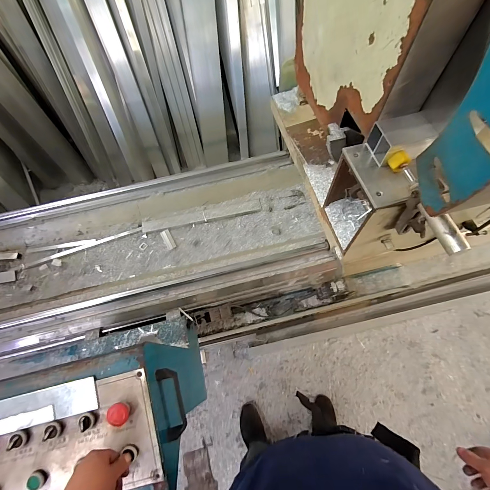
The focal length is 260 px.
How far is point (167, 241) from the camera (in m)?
1.075
